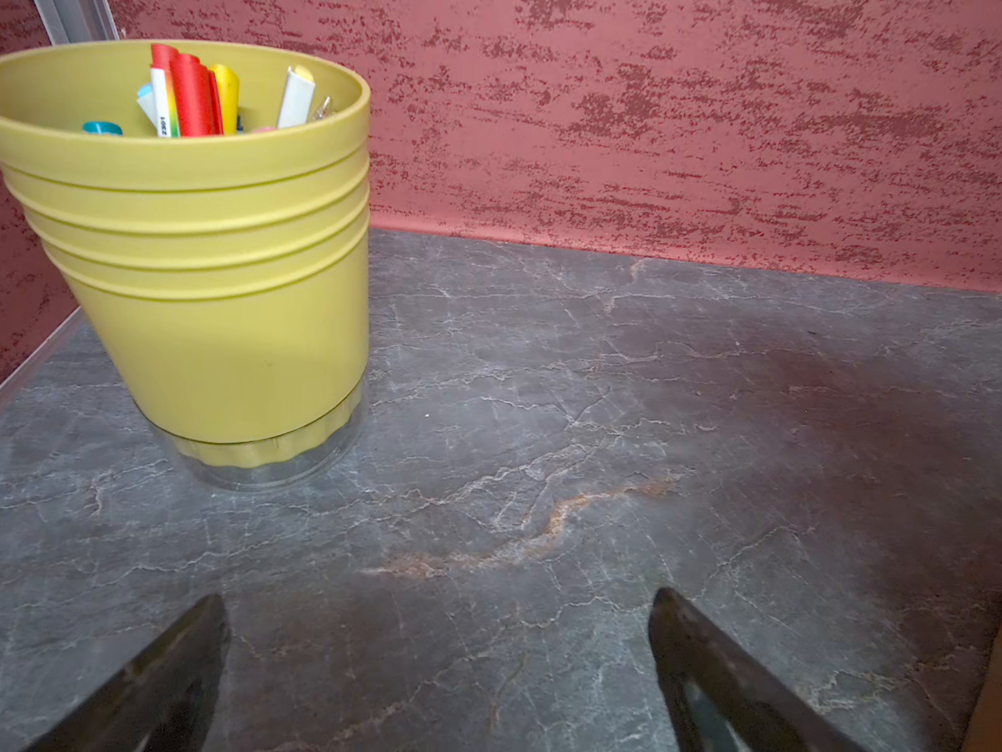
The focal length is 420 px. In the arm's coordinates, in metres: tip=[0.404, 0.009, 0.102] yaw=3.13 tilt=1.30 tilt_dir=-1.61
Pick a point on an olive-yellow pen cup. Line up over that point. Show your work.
Olive-yellow pen cup: pixel (206, 261)
Spot straight below the gripper: (411, 720)
Error right in the picture ~ -0.069 m
Error up in the picture ~ 0.075 m
Picture right, in the arm's axes = (cos(yaw), sin(yaw)) = (cos(3.13), sin(3.13)) = (-1.000, 0.012)
Picture up, in the arm's axes = (-sin(yaw), cos(yaw)) = (-0.012, -1.000)
Move = error right * picture right + error up * picture up = -0.069 * (-1.000, 0.012) + 0.075 * (-0.012, -1.000) = (0.068, -0.076) m
New position = tip + move = (0.404, 0.009) + (0.068, -0.076) = (0.472, -0.067) m
Length of the move = sqrt(0.068**2 + (-0.076)**2) = 0.102 m
Lined up already (within 0.02 m)? 0.102 >= 0.02, so no
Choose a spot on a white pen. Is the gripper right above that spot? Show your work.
White pen: pixel (160, 103)
Spot straight below the gripper: (411, 720)
Error right in the picture ~ -0.107 m
Error up in the picture ~ 0.146 m
Picture right, in the arm's axes = (cos(yaw), sin(yaw)) = (cos(3.13), sin(3.13)) = (-1.000, 0.012)
Picture up, in the arm's axes = (-sin(yaw), cos(yaw)) = (-0.012, -1.000)
Move = error right * picture right + error up * picture up = -0.107 * (-1.000, 0.012) + 0.146 * (-0.012, -1.000) = (0.105, -0.147) m
New position = tip + move = (0.404, 0.009) + (0.105, -0.147) = (0.509, -0.138) m
Length of the move = sqrt(0.105**2 + (-0.147)**2) = 0.181 m
Lined up (within 0.02 m)? 0.181 >= 0.02, so no
